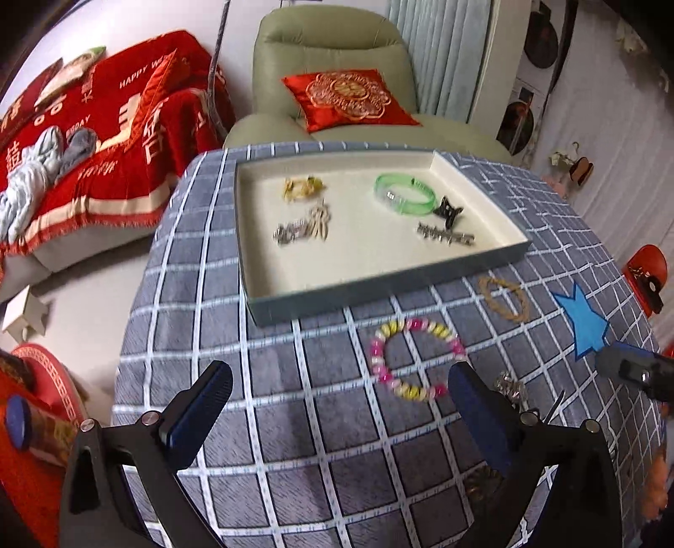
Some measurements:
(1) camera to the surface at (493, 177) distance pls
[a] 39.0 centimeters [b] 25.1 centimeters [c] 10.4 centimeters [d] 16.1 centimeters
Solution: a
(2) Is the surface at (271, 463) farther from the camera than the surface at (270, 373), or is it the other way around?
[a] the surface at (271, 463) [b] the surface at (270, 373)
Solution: b
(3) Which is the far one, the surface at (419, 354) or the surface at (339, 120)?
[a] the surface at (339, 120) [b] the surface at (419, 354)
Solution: a
